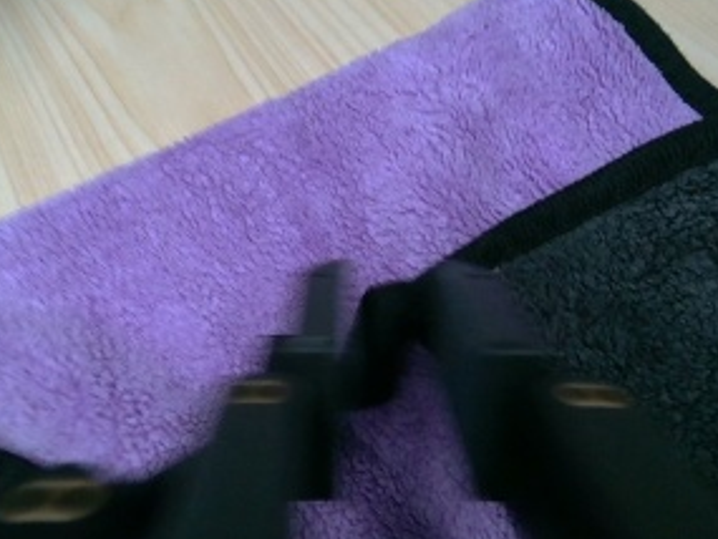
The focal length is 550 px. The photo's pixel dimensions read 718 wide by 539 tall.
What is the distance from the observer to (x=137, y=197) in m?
0.130

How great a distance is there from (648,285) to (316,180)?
0.077 m

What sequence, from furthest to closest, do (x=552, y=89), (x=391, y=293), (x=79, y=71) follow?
(x=79, y=71) → (x=552, y=89) → (x=391, y=293)

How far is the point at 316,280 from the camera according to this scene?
0.091 metres

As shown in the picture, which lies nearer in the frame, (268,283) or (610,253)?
(610,253)

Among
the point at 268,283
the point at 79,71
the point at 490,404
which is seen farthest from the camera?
the point at 79,71

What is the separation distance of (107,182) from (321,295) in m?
0.076

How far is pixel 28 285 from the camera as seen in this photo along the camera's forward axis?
12.0 centimetres

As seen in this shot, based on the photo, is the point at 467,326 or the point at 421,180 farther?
the point at 421,180

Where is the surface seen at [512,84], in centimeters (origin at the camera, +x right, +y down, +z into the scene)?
(4.2, -5.0, 14.9)

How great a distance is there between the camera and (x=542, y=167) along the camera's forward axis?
14.0cm

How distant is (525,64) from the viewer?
152mm

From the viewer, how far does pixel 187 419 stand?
10.8cm

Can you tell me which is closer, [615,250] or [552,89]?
[615,250]

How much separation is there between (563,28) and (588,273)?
0.088 meters

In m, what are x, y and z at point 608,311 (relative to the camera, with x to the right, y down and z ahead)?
(0.044, 0.007, 0.098)

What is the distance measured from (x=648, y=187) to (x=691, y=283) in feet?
0.068

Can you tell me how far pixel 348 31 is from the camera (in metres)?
0.183

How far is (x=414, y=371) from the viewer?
0.316 feet

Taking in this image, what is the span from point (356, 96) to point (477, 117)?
3.3 centimetres

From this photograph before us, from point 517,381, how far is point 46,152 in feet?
0.499

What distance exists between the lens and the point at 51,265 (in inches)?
4.81

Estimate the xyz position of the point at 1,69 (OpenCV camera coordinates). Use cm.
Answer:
(-12.0, -6.7, 17.7)
